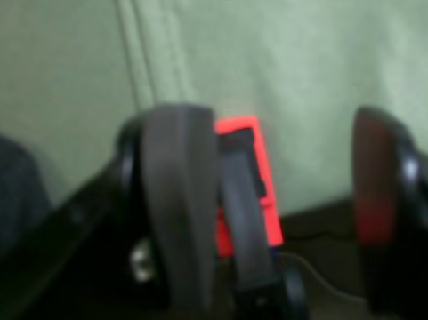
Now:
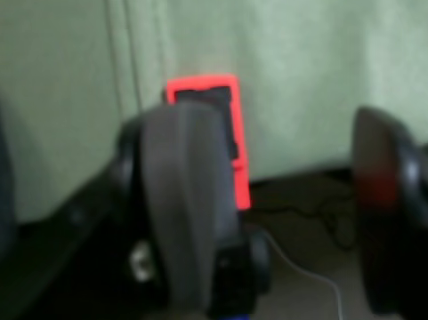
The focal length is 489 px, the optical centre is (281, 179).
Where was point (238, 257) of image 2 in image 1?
[274, 294]
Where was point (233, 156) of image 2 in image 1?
[261, 194]
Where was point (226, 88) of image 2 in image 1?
[249, 129]
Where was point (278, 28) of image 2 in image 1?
[294, 66]
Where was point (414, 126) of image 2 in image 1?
out of view
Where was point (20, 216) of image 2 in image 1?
hidden
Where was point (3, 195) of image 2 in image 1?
hidden
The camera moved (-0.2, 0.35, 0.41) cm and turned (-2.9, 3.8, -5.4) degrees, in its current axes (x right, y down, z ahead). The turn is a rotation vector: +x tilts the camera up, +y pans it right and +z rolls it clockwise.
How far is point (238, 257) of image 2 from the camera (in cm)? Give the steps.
Match in image 1: (274, 294)
Lens distortion: small
With the camera's turn undone = (274, 294) rotated by (2.9, -3.8, 5.4) degrees = (232, 266)
Parallax in y = 266 - 257 = 9 px, too small to triangulate
Estimated depth ≈ 16.0 cm
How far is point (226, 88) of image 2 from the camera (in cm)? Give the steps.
Match in image 1: (249, 129)
Lens distortion: small
With the camera's turn undone = (249, 129) rotated by (2.9, -3.8, 5.4) degrees = (222, 99)
Parallax in y = 99 - 88 = 11 px
Pixels from centre = 99 - 179 = -80 px
Depth = (focal length · move down - pixels from centre · move ahead) / parallax = (489 · 0.35 - (-80) · 0.41) / 11 = (171.15 - (-32.8)) / 11 = 203.95 / 11 = 18.5 cm
